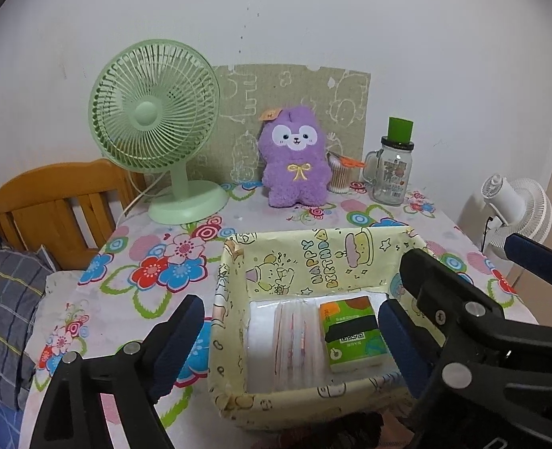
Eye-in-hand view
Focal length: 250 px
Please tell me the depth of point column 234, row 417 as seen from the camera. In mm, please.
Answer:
roughly 95 millimetres
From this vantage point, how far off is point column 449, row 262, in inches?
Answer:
roughly 12.9 inches
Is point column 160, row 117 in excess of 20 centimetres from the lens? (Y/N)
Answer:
Y
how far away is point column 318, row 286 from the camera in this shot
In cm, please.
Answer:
roughly 25.5 centimetres
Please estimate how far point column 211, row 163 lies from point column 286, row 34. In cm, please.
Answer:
roughly 35.4 centimetres
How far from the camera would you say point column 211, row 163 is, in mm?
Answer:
roughly 569 millimetres
